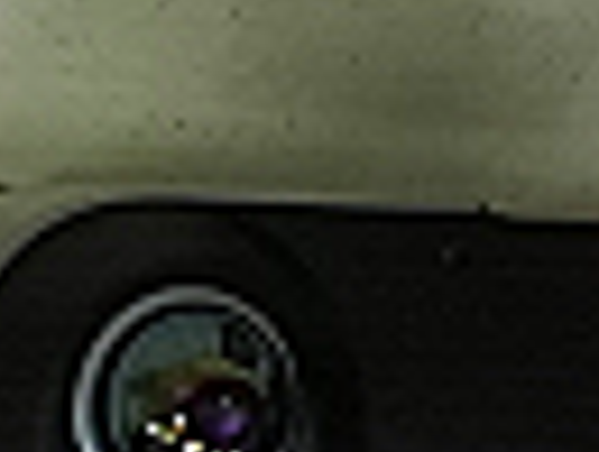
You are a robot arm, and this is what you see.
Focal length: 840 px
From the camera, how far is the surface at (59, 428)? Reply in plain English.
=> About 19.2 cm.
From the camera, how far is the surface at (539, 59)? Reply in plain English.
=> About 63.2 cm.
From the camera, how far is the surface at (78, 336)? Reply in plain English.
=> About 19.6 cm.
From the camera, how far is the surface at (41, 299)? Reply in plain English.
=> About 19.7 cm.
From the camera, how far is the surface at (410, 281)? Reply in plain English.
=> About 23.8 cm.
